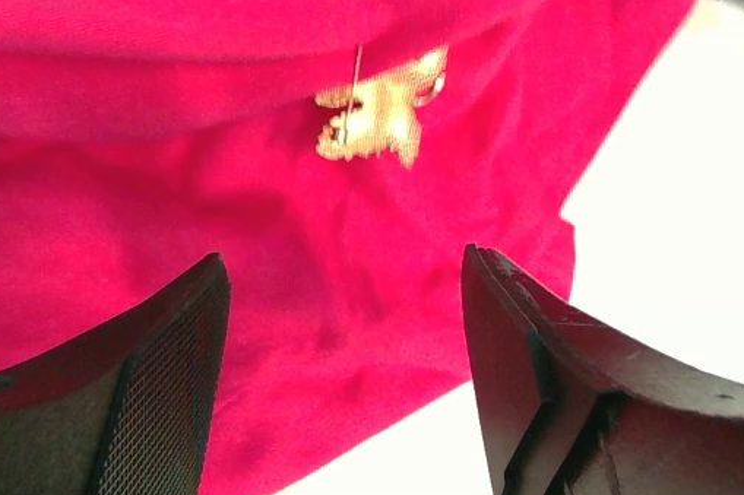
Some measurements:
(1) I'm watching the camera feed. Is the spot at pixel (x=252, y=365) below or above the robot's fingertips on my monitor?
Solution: below
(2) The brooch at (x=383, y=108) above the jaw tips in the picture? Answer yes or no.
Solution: yes
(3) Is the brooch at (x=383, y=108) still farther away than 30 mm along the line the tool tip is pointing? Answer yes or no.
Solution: yes
